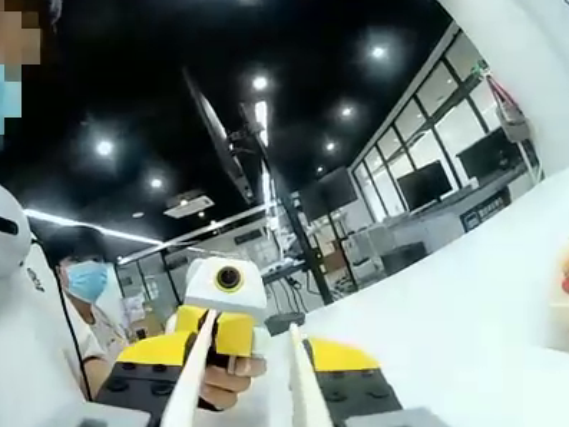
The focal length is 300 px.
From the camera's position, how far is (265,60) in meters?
2.799

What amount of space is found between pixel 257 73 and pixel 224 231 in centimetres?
312.0

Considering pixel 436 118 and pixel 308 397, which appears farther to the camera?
pixel 436 118

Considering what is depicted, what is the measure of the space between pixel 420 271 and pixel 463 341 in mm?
398

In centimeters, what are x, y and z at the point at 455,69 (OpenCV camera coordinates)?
(237.6, -187.1, 326.1)

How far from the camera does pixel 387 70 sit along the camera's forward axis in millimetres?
3630

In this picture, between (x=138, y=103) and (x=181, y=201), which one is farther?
(x=181, y=201)

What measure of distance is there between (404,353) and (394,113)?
5142 millimetres

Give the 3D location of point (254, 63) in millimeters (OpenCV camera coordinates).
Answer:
(-270, -1517, 2779)

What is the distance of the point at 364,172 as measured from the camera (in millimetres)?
5972

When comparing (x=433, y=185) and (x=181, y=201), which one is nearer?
(x=433, y=185)

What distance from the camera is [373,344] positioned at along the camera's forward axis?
1.175 ft

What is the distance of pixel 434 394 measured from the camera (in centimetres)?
18.9

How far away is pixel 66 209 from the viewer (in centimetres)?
376.4

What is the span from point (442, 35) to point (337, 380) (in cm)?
443.3

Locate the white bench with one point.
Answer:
(485, 373)

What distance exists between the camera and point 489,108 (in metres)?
2.973

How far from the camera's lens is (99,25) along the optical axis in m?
1.631
